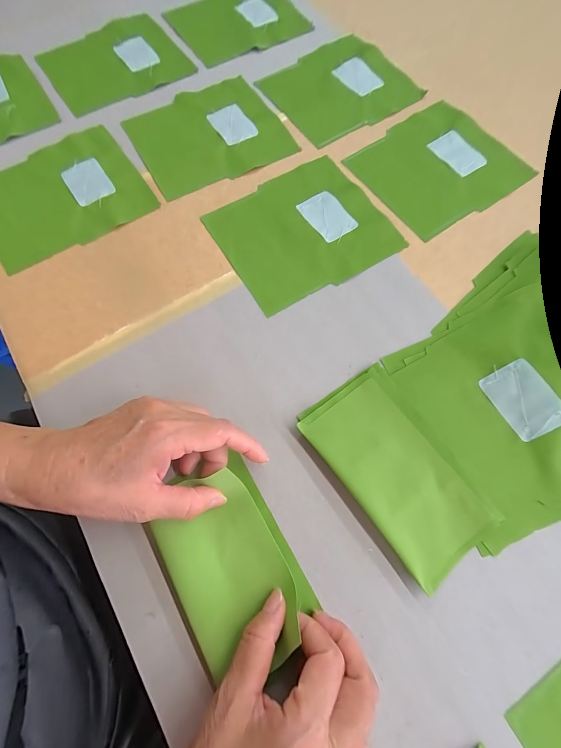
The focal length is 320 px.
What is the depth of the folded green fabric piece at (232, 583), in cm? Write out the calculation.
Opposite edges: (184, 478), (274, 672)
Actual size ≈ 15.6 cm
Size in the image = √((274 − 184)² + (672 − 478)²) = 214 px
Distance from the camera = focal length × actual size / size in the image = 320 × 15.6 / 214 = 23.3 cm
